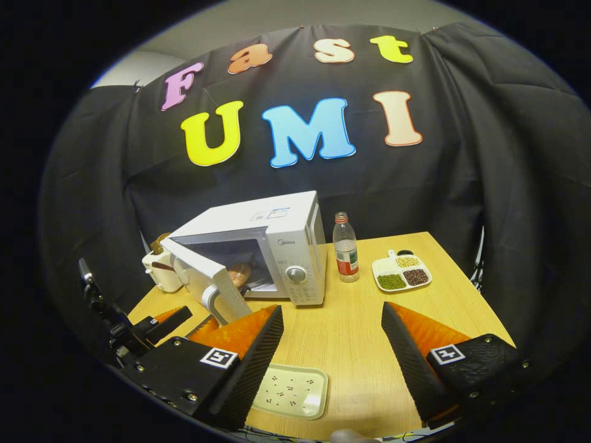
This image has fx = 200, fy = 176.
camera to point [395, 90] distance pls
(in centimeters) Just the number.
57.5
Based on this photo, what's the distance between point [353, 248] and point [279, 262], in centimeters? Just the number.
20.3
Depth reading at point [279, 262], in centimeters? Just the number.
40.6
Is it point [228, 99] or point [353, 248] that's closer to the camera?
point [353, 248]
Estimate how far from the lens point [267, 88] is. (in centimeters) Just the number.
68.3
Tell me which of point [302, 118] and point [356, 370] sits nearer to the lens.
point [356, 370]
